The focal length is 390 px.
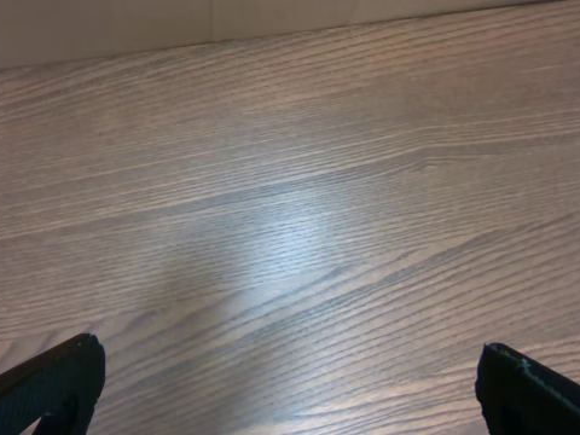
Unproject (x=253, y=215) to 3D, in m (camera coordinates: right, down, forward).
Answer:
(-0.035, -0.002, 0.381)

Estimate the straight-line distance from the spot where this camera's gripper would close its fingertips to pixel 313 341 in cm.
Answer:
28.4

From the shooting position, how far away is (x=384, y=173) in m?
0.406

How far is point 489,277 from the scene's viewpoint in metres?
0.399

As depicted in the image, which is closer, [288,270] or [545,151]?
[288,270]

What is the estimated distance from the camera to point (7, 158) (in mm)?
363

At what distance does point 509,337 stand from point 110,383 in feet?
1.248

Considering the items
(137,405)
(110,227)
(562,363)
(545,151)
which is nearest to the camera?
(137,405)

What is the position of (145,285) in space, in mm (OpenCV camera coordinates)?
(-131, 62, 357)

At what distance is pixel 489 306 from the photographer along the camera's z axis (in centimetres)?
39.4

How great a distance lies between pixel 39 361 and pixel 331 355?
1.047 ft

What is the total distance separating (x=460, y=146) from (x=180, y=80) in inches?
11.93

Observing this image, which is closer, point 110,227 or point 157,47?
point 110,227

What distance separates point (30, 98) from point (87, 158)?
8.2 centimetres

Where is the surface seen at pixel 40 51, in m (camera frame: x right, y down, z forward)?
(-0.228, -0.152, 0.359)

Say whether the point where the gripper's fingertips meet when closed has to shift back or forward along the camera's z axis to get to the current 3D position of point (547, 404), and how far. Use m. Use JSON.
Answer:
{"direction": "back", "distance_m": 0.026}

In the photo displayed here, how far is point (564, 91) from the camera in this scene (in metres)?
0.452

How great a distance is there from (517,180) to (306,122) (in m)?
0.239

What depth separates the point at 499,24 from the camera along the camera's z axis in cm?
45.8

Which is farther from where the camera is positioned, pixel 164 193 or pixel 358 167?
pixel 358 167

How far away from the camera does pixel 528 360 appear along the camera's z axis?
3.14 inches

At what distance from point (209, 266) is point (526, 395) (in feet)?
1.037

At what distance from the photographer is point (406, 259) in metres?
0.392

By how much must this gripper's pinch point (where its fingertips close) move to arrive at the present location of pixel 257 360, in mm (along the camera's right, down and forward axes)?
(-29, 96, 262)

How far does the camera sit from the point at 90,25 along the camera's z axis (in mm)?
339

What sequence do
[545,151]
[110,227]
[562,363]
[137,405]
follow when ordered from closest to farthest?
1. [137,405]
2. [110,227]
3. [562,363]
4. [545,151]

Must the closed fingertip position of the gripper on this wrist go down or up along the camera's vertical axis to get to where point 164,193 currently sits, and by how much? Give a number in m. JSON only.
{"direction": "up", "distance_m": 0.056}
